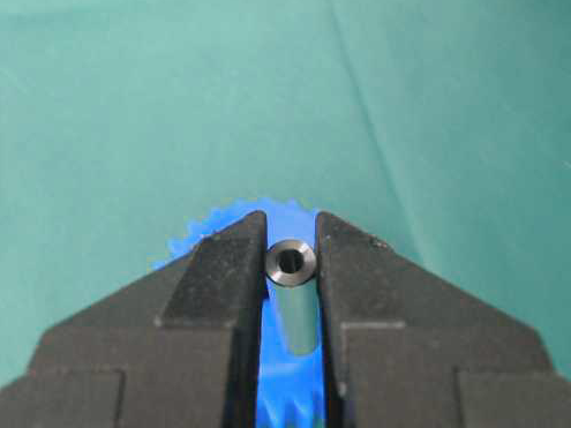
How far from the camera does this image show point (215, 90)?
0.334 meters

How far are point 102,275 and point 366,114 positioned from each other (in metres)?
0.131

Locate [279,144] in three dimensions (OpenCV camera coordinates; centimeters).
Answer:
(-0.2, -2.9, 31.9)

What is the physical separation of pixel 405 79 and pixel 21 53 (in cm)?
17.7

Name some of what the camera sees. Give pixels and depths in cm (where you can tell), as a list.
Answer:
- shaft (292, 290)
- gear (285, 398): 23.4 cm

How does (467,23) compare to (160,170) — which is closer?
(160,170)

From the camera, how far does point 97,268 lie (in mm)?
291

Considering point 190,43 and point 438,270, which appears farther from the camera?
point 190,43

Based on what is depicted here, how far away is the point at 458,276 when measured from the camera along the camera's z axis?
0.287 metres

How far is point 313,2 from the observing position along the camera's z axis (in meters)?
0.361

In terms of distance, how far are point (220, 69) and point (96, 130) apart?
0.062 meters

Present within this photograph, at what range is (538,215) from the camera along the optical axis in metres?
0.300

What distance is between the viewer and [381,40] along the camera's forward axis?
348 millimetres

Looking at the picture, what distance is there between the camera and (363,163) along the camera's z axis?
1.029 ft

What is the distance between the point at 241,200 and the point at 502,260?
0.106m

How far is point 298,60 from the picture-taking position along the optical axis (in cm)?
34.2

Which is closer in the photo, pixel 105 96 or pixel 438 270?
pixel 438 270

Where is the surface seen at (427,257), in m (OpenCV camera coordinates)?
(0.055, 0.017, 0.291)
